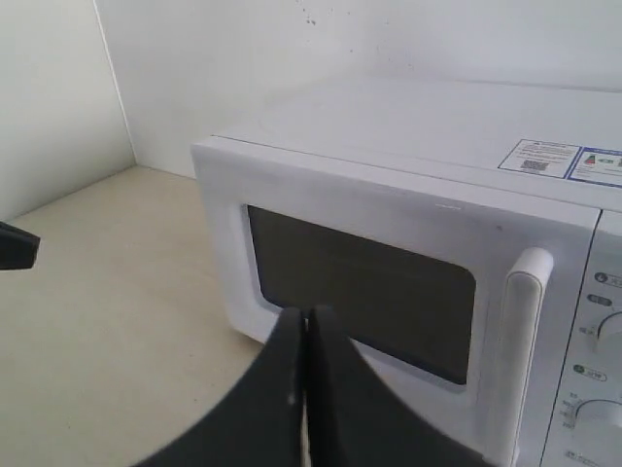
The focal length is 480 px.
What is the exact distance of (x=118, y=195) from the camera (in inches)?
38.97

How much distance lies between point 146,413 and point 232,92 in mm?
542

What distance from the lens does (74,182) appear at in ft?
3.399

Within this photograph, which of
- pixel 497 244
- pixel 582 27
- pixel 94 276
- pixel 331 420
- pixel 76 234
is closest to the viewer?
pixel 331 420

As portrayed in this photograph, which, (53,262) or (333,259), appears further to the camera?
(53,262)

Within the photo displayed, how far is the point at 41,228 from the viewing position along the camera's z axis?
0.892 meters

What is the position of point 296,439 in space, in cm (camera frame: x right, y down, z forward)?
(-0.2, 3.1, 6.7)

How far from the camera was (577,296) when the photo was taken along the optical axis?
0.972 feet

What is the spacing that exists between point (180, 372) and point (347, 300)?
232mm

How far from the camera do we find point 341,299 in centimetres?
43.9

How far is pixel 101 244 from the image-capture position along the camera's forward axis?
816mm

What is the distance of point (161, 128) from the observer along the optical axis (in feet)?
3.350

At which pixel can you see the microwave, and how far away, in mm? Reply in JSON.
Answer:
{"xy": [408, 121], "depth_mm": 471}

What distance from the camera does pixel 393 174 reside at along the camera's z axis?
0.364 meters

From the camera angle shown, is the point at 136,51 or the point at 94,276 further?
the point at 136,51

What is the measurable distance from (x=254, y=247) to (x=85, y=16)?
2.475 ft

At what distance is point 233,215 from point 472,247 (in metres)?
0.235

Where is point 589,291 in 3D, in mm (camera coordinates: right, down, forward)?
(168, 47, 290)

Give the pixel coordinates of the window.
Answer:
[361,291]
